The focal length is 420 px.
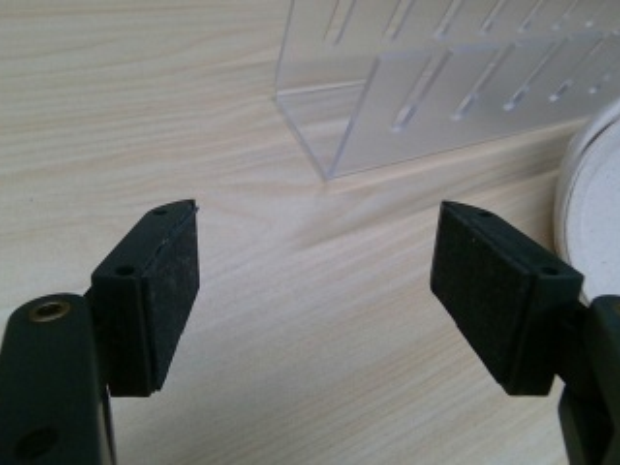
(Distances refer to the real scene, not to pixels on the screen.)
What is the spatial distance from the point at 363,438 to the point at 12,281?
13.3 cm

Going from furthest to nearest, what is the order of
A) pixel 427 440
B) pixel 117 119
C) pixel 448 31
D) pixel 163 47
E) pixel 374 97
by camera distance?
pixel 448 31, pixel 163 47, pixel 117 119, pixel 374 97, pixel 427 440

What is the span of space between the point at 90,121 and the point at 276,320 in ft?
0.418

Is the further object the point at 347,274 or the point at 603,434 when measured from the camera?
the point at 347,274

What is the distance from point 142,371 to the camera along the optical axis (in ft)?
0.242

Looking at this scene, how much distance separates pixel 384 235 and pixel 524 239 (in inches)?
4.15

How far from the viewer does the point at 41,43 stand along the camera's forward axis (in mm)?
211

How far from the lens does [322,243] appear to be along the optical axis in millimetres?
185

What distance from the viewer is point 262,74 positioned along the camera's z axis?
241 millimetres

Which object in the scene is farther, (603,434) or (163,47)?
(163,47)

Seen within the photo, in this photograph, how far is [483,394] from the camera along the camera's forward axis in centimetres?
16.3

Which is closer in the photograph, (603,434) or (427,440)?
(603,434)

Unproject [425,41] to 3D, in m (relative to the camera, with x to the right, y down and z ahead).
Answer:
(0.070, -0.116, 0.259)

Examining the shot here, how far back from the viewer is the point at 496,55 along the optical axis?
0.183 metres

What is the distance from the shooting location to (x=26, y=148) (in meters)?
0.173

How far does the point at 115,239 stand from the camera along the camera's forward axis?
16.0cm

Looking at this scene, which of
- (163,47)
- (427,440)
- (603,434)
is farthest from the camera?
(163,47)

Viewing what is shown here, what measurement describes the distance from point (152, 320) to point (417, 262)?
0.141m

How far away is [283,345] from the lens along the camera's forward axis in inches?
6.06

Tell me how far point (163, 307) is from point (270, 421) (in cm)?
7.8

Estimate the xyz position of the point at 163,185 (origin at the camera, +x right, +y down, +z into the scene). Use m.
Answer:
(-0.064, -0.021, 0.180)

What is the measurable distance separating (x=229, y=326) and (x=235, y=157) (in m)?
0.084

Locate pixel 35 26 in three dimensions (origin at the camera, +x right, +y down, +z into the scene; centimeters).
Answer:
(-14.7, -11.1, 21.7)
